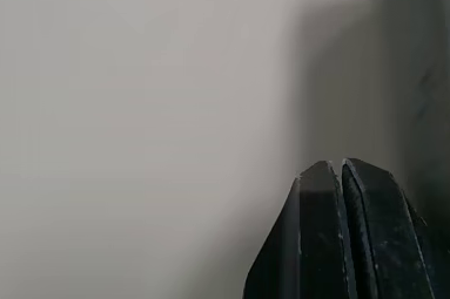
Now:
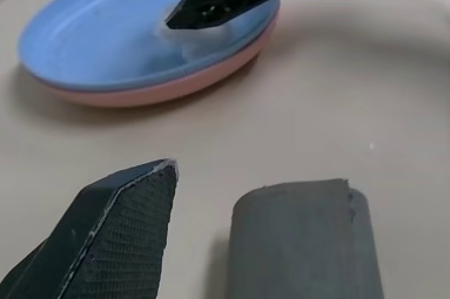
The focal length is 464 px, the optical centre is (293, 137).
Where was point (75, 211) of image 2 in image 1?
on the gripper
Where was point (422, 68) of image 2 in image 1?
out of view
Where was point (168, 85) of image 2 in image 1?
out of view
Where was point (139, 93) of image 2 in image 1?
out of view
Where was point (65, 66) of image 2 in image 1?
out of view
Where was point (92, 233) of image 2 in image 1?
on the gripper
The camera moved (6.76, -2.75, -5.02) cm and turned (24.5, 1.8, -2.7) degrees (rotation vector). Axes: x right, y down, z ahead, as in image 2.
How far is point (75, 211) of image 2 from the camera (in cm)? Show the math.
In image 1: it moves with the camera, so can't triangulate
Depth: about 7.1 cm
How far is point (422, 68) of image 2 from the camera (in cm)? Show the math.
In image 1: out of view, so can't triangulate
Depth: about 29.1 cm
